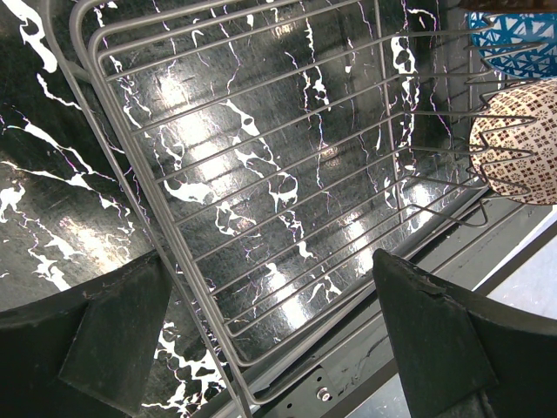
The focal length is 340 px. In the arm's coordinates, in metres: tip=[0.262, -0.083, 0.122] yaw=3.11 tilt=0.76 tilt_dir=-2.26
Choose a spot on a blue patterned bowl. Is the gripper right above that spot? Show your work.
Blue patterned bowl: at (536, 63)
Spot straight below the gripper: (208, 206)
Offset right in the image: about 0.266 m
Offset up in the image: about 0.101 m
Image right, in the arm's axes = (cos(yaw), sin(yaw)) = (cos(3.11), sin(3.11)) = (-1.000, 0.032)
Image up, in the arm's axes = (-sin(yaw), cos(yaw)) = (-0.032, -1.000)
Move = offset right * image right + offset up * image up = 0.266 * (-1.000, 0.032) + 0.101 * (-0.032, -1.000) = (-0.269, -0.092) m
Goal = tip + move = (0.262, -0.083) + (-0.269, -0.092) = (-0.007, -0.175) m
Distance to move = sqrt((-0.269)^2 + (-0.092)^2) = 0.284 m
Lined up (within 0.02 m)? 0.284 >= 0.02, so no
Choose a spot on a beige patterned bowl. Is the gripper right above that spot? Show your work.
Beige patterned bowl: at (534, 100)
Spot straight below the gripper: (208, 206)
Offset right in the image: about 0.316 m
Offset up in the image: about 0.074 m
Image right, in the arm's axes = (cos(yaw), sin(yaw)) = (cos(3.11), sin(3.11)) = (-1.000, 0.032)
Image up, in the arm's axes = (-sin(yaw), cos(yaw)) = (-0.032, -1.000)
Move = offset right * image right + offset up * image up = 0.316 * (-1.000, 0.032) + 0.074 * (-0.032, -1.000) = (-0.318, -0.064) m
Goal = tip + move = (0.262, -0.083) + (-0.318, -0.064) = (-0.056, -0.147) m
Distance to move = sqrt((-0.318)^2 + (-0.064)^2) = 0.324 m
Lined up (within 0.02 m)? 0.324 >= 0.02, so no
